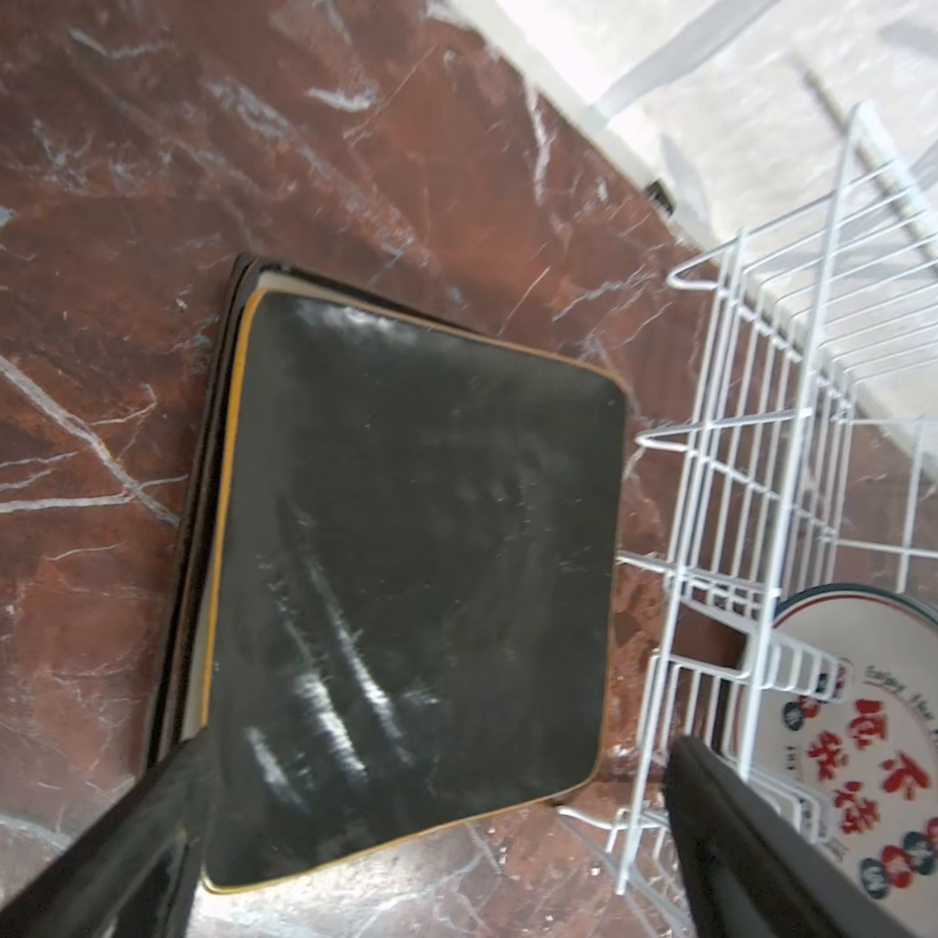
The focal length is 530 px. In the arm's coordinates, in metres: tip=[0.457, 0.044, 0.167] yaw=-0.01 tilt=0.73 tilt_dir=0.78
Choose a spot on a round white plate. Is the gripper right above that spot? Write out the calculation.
Round white plate: pixel (914, 757)
Where the gripper would land: (268, 628)
Gap right in the image ≈ 0.336 m
Gap up in the image ≈ -0.097 m
Image right, in the arm's axes = (cos(yaw), sin(yaw)) = (cos(-0.01), sin(-0.01)) = (1.000, -0.010)
Image up, in the arm's axes = (-sin(yaw), cos(yaw)) = (0.010, 1.000)
Move = gap right × image right + gap up × image up = 0.336 × (1.000, -0.010) + (-0.097) × (0.010, 1.000) = (0.335, -0.100) m
New position = tip + move = (0.457, 0.044) + (0.335, -0.100) = (0.792, -0.056) m
Distance to move = √(0.335² + (-0.100)²) = 0.350 m
Lined up (within 0.02 m)? 0.350 ≥ 0.02, so no
